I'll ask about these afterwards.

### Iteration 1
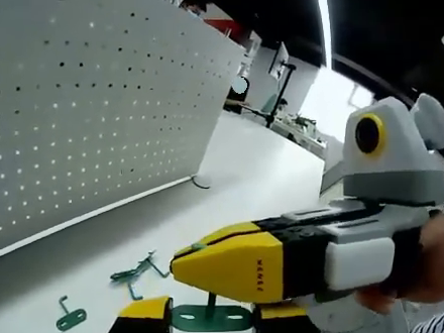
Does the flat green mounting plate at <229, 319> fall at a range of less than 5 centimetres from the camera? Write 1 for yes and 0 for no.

0

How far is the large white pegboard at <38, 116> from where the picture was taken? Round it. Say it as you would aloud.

Seventeen centimetres

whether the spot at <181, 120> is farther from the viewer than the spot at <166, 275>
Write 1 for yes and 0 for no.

1

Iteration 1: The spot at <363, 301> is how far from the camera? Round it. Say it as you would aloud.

Ten centimetres

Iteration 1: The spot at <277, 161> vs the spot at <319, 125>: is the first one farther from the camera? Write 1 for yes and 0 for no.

0


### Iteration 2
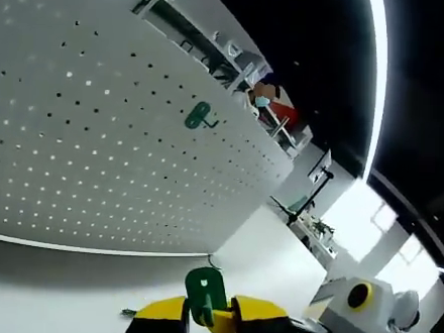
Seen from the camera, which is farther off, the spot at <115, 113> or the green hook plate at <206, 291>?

The spot at <115, 113>

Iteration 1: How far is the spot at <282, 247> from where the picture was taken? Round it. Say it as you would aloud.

Seven centimetres


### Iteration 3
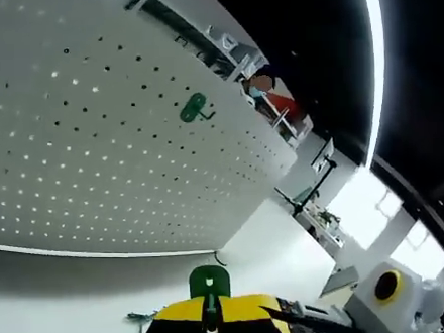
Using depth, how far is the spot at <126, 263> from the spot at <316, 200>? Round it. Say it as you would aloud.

Five hundred twelve centimetres

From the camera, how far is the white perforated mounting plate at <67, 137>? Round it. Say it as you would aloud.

Twenty centimetres

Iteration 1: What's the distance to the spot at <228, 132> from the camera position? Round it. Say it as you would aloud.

One hundred twenty-one centimetres

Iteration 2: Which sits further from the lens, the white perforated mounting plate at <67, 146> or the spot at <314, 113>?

The spot at <314, 113>

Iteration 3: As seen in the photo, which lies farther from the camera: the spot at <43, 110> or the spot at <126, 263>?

The spot at <126, 263>

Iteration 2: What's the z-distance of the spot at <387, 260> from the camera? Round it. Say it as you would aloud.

Three hundred fifty-five centimetres

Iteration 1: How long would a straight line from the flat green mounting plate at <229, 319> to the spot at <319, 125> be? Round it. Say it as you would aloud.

Five hundred twenty-eight centimetres

